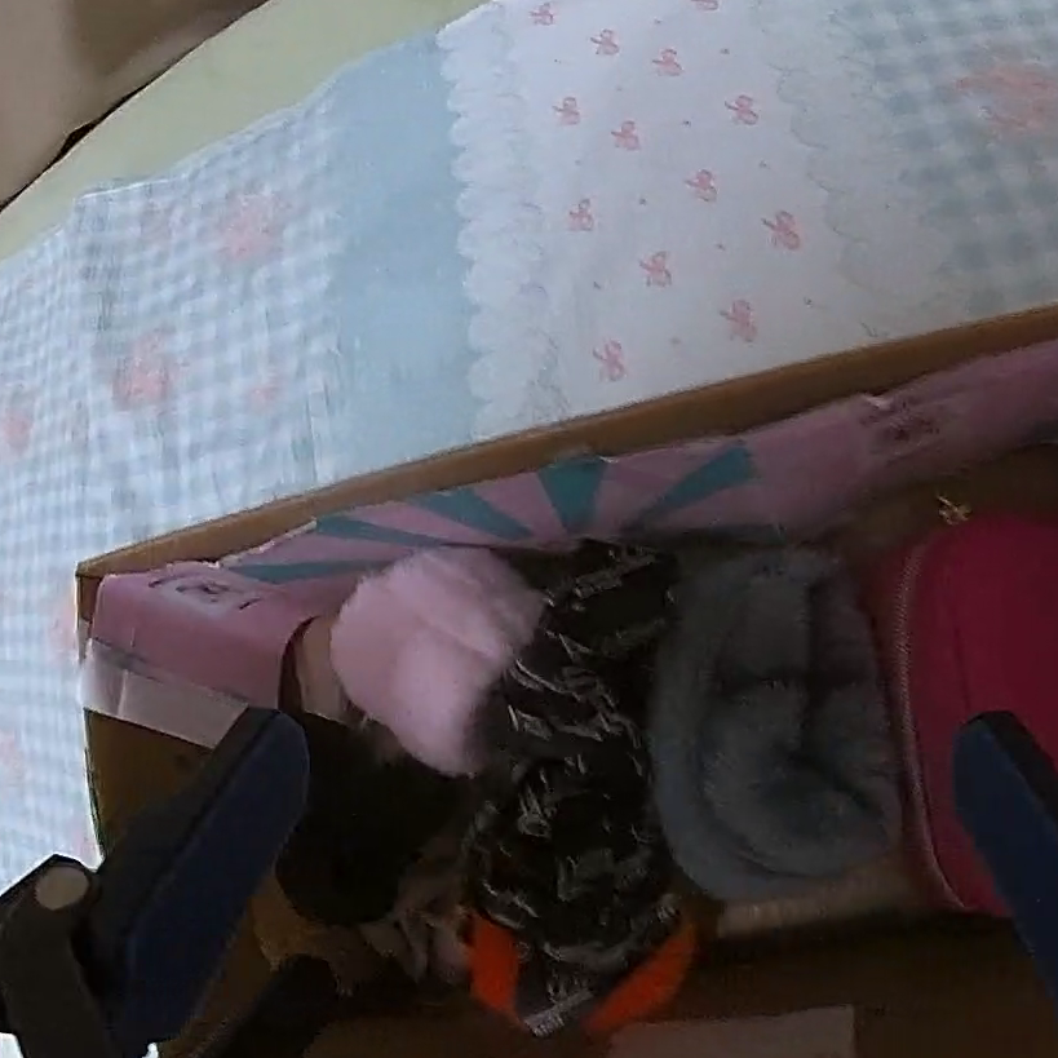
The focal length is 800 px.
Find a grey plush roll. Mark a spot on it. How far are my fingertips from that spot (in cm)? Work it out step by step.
Where the fingertips would meet: at (632, 709), depth ~ 12.9 cm
Grey plush roll: at (771, 727), depth ~ 17.4 cm
Forward = object depth - fingertip depth = 17.4 - 12.9 = 4.5 cm
Right of the fingertips ~ 3.2 cm
Down from the fingertips ~ 1.8 cm
Distance = sqrt(forward**2 + right**2 + down**2) = sqrt(4.5**2 + 3.2**2 + 1.8**2) = 5.8 cm
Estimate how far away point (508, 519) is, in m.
0.202
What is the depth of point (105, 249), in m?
0.389
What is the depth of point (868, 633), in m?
0.181
